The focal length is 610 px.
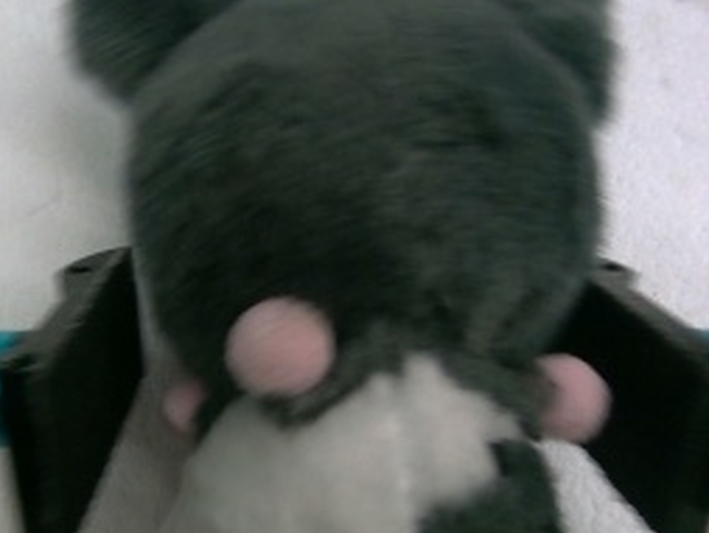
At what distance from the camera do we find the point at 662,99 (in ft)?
0.439

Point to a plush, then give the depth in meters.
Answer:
[362,251], 0.061 meters

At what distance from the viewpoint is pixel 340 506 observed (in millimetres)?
54

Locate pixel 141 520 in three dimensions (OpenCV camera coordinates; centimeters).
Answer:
(-3.6, 4.3, 9.9)

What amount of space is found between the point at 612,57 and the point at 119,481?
0.347 feet

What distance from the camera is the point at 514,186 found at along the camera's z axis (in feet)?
0.225

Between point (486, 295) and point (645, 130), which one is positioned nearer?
point (486, 295)

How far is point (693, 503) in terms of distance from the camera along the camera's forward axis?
0.072m

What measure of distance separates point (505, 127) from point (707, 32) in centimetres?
9.7

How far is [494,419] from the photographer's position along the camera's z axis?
65 mm

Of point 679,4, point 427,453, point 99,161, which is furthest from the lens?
point 679,4

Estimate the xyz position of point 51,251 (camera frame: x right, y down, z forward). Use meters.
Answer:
(-0.057, -0.003, 0.108)

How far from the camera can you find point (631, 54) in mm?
136

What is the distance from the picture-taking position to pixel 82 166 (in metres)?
0.112

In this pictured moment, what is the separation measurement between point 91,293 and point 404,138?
4.1cm

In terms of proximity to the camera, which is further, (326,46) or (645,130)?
(645,130)

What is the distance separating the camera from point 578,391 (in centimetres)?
7.1

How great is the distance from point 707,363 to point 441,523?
35mm
